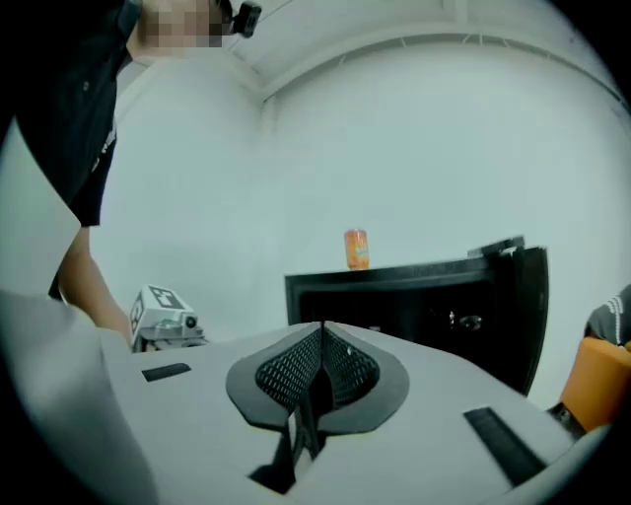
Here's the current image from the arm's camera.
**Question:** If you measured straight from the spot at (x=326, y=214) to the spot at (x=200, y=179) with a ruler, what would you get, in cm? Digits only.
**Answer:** 74.3

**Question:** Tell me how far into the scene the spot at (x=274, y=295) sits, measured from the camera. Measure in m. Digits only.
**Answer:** 0.838

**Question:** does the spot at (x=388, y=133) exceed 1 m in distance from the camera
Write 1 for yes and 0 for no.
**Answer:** 0

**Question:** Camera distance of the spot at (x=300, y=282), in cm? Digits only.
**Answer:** 28.4

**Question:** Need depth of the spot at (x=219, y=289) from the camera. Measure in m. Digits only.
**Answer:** 0.696

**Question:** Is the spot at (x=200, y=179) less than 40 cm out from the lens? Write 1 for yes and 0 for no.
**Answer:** 0

